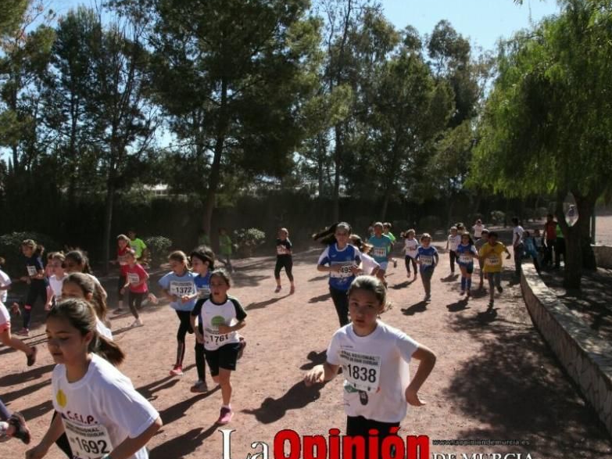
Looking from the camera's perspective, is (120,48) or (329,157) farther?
(329,157)

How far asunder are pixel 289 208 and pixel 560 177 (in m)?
21.3

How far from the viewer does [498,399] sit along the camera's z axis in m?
6.62

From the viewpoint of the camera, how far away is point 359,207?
3493 cm

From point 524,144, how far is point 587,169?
1.27 metres

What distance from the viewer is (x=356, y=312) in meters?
3.61

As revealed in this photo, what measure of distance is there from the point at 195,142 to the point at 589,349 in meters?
16.3

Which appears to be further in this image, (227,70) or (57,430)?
(227,70)

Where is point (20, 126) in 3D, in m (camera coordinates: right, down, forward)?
(-7.69, -2.78, 14.46)

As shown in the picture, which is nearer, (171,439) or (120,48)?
(171,439)

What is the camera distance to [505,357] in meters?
8.41

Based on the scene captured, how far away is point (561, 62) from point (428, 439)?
7400 millimetres

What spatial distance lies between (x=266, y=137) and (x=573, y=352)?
1462cm

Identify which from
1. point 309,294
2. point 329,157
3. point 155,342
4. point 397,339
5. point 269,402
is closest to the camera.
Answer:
point 397,339

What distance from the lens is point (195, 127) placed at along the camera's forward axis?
65.1 feet

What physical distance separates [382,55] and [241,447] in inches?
1365

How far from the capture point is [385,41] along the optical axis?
119ft

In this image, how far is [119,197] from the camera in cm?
2168

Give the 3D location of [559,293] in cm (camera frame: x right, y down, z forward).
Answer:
(640, 162, 1406)

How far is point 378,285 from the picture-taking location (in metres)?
3.67

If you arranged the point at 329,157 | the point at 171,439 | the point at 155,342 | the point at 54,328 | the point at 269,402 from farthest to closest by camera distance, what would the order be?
1. the point at 329,157
2. the point at 155,342
3. the point at 269,402
4. the point at 171,439
5. the point at 54,328

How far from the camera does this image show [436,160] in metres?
32.7

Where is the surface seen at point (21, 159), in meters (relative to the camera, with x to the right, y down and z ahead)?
(-10.68, -2.64, 20.13)
